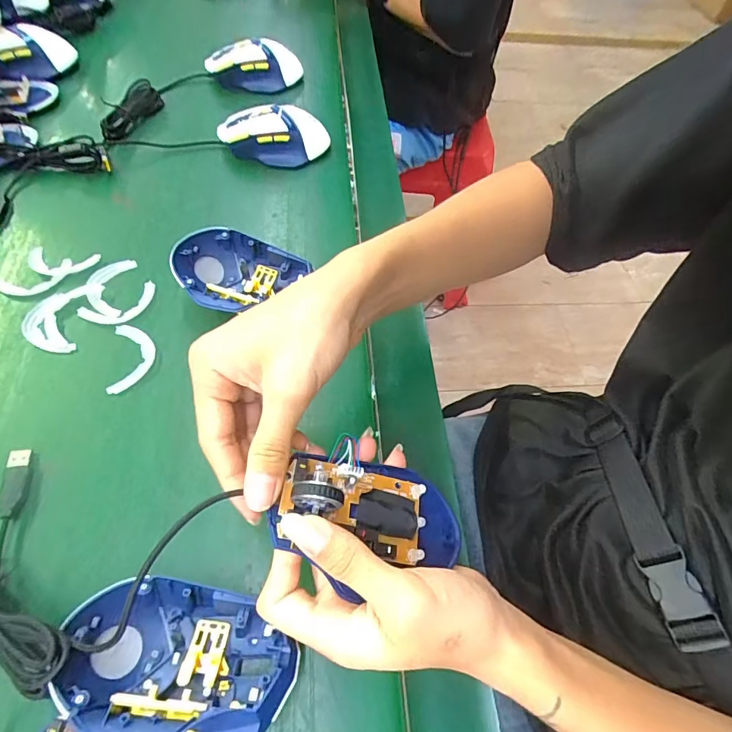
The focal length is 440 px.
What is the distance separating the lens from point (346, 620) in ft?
0.675

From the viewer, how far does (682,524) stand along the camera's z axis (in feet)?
0.953

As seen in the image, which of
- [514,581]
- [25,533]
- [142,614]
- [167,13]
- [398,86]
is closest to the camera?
[142,614]

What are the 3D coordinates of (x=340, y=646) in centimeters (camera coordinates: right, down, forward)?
(-1.2, 12.9, 20.3)

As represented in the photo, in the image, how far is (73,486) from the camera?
30.5 cm

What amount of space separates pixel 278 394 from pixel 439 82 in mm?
890

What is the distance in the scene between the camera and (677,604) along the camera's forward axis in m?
0.279

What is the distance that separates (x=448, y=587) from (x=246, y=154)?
46.7 centimetres

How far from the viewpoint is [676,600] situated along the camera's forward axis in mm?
280

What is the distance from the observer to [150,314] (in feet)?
1.242

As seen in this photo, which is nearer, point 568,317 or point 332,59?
point 332,59

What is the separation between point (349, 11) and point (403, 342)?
620mm

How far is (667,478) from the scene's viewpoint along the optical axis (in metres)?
0.318

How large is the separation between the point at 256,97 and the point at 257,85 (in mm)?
19

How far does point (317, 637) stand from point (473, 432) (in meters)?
0.283

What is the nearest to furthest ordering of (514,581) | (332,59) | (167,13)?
(514,581) → (167,13) → (332,59)

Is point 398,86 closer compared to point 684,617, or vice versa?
point 684,617

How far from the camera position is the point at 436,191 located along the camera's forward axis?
1.050m

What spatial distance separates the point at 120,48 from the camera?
0.705 meters

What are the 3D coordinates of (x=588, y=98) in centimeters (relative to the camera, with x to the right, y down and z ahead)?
(101.3, -121.7, 201.0)

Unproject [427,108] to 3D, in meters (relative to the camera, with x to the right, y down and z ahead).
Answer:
(0.132, -0.558, 0.957)

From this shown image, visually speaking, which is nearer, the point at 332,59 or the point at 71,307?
the point at 71,307

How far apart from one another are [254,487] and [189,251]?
24.2 centimetres
